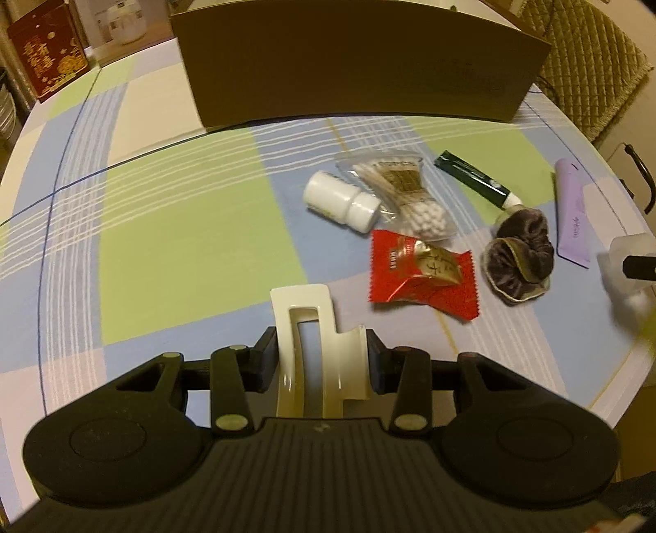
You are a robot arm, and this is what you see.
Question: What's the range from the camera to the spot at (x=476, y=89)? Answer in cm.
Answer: 24 centimeters

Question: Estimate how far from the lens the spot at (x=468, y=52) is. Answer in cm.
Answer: 20 centimeters

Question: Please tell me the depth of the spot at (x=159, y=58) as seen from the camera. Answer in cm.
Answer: 31 centimeters

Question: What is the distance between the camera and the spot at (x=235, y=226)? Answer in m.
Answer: 0.20 meters

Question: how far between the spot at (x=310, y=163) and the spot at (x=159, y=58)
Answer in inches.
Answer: 12 inches

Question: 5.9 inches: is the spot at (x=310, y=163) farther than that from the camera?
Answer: yes

